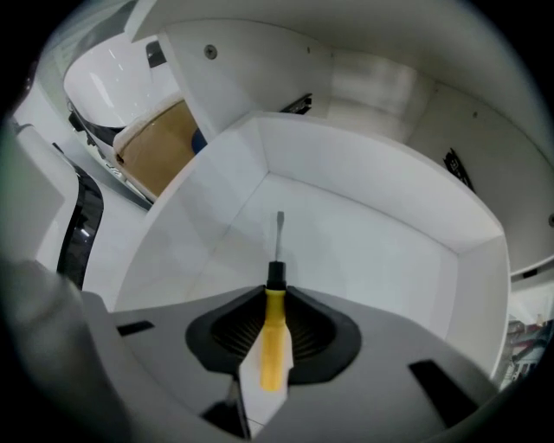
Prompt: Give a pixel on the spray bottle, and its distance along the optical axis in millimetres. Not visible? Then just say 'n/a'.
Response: n/a

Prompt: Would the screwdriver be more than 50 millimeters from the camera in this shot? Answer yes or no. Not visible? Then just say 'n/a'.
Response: Yes

